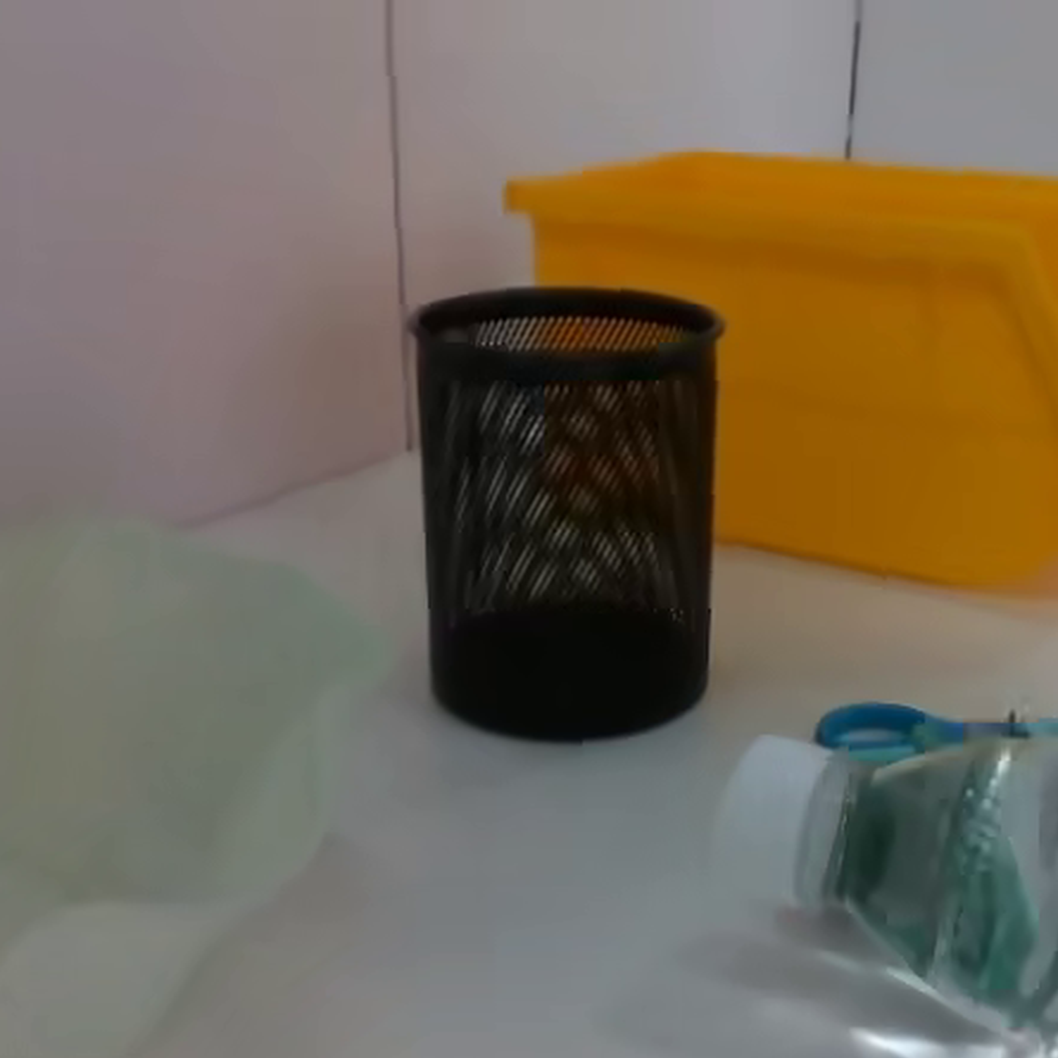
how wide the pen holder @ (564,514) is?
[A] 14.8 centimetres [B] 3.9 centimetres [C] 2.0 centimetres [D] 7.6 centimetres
[D]
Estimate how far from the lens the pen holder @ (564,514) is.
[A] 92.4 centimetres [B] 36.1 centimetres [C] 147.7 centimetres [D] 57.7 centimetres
[B]
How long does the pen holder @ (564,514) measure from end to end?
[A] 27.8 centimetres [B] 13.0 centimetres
[B]
